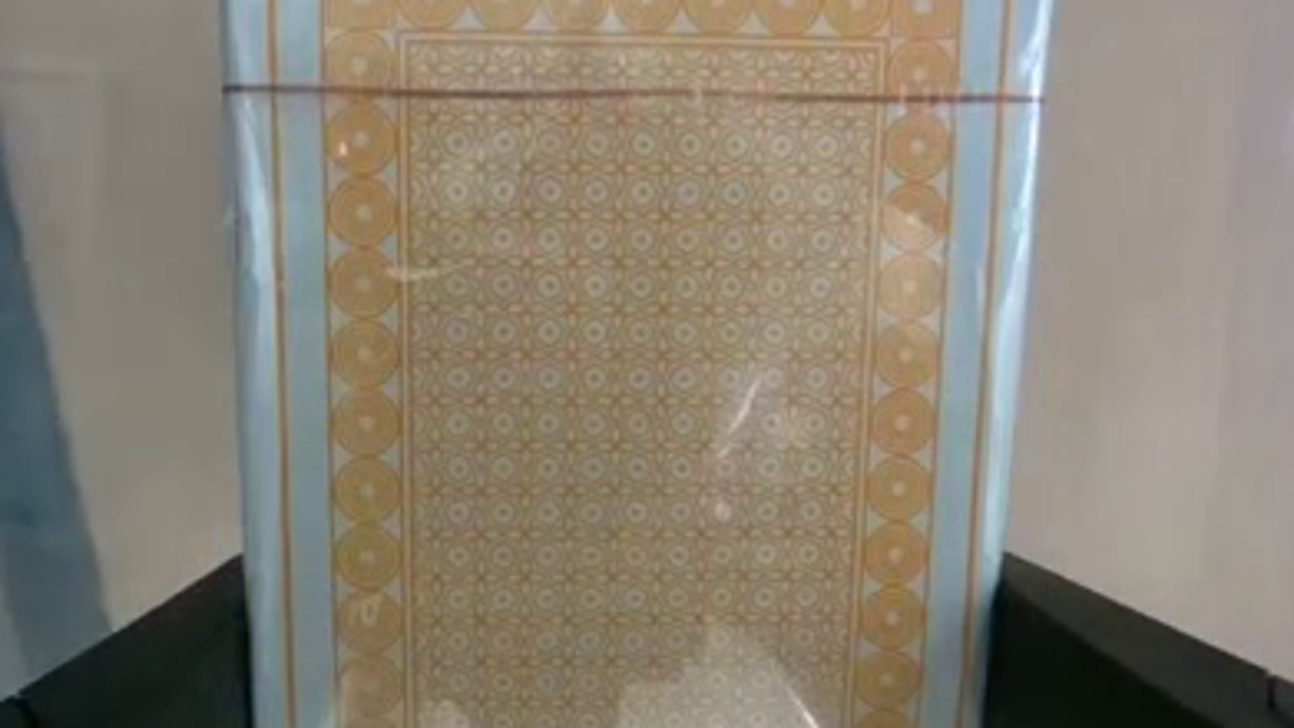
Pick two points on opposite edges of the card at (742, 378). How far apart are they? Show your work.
Actual size ≈ 6.4 cm
Opposite edges: (243, 378), (1017, 378)
Apparent size = 1017 − 243 = 774 px
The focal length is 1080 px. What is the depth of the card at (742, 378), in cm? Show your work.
Depth = focal length × actual size / apparent size = 1080 × 6.4 / 774 = 8.9 cm
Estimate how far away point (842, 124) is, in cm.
8.6
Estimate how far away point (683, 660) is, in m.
0.09
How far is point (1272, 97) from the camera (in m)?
0.20
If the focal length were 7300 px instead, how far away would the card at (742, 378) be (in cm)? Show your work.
Depth = focal length × actual size / apparent size = 7300 × 6.4 / 774 = 60.4 cm
